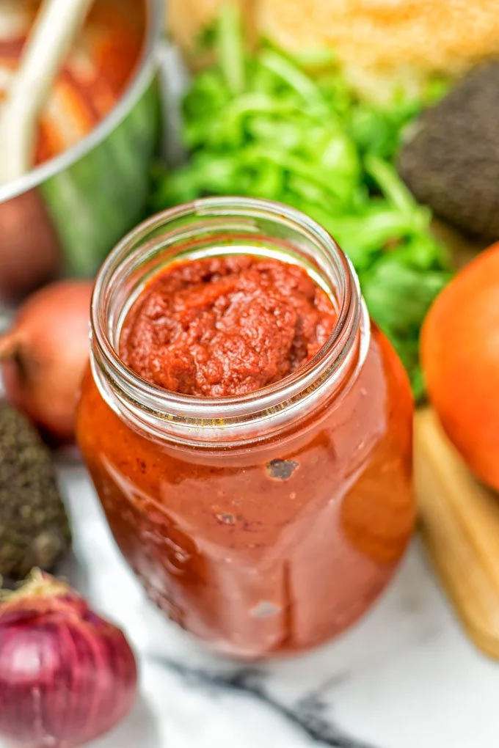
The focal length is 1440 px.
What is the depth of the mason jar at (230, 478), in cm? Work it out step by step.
Edges: (244, 197), (244, 657)
Physical span ≈ 12.3 cm
Span in pixels = 657 − 197 = 460 px
Distance = focal length × physical span / span in pixels = 1440 × 12.3 / 460 = 38.5 cm
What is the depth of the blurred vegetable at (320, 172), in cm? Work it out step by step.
Edges: (222, 13), (420, 400)
Physical span ≈ 16.0 cm
Span in pixels = √((420 − 222)² + (400 − 13)²) = 435 px
Distance = focal length × physical span / span in pixels = 1440 × 16.0 / 435 = 53.0 cm
